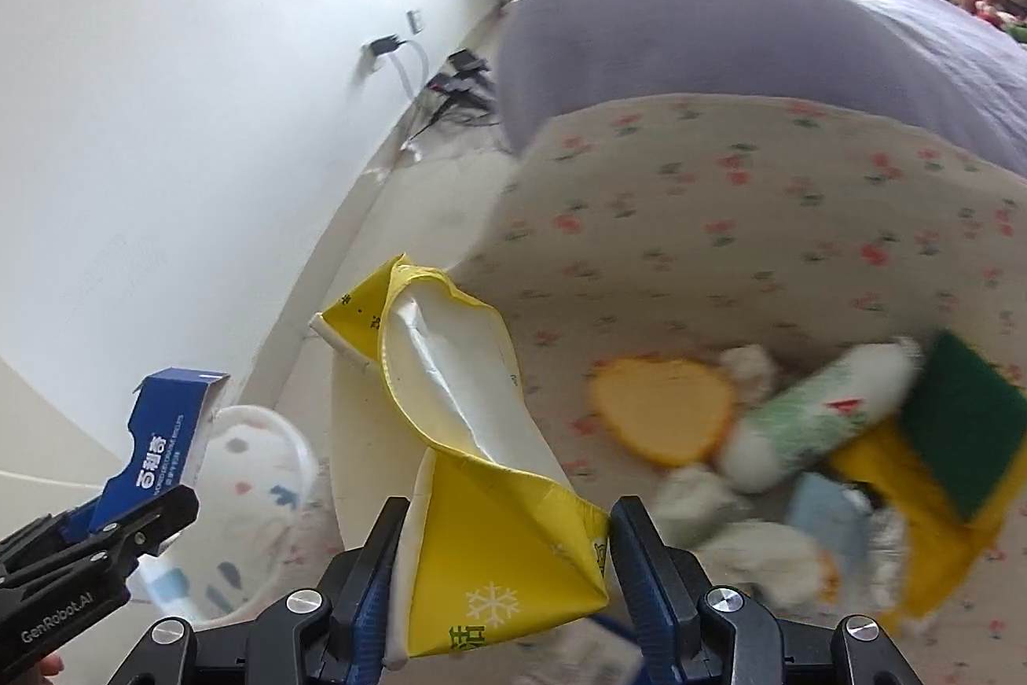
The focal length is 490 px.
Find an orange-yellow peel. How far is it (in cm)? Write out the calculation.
Location: (660, 409)
Edge pixels: (592, 412), (739, 412)
Span in pixels = 739 - 592 = 147 px
Real span ≈ 7.4 cm
Distance = focal length * real span / span in pixels = 490 * 7.4 / 147 = 24.7 cm
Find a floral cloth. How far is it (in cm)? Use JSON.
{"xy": [747, 210], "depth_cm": 18.7}
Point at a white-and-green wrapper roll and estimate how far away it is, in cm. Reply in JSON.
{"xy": [819, 431], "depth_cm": 19.1}
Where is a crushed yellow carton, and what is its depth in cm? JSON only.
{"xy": [489, 539], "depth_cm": 9.2}
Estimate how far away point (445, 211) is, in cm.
99.4
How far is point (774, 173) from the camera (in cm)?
17.5
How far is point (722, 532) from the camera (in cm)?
18.2
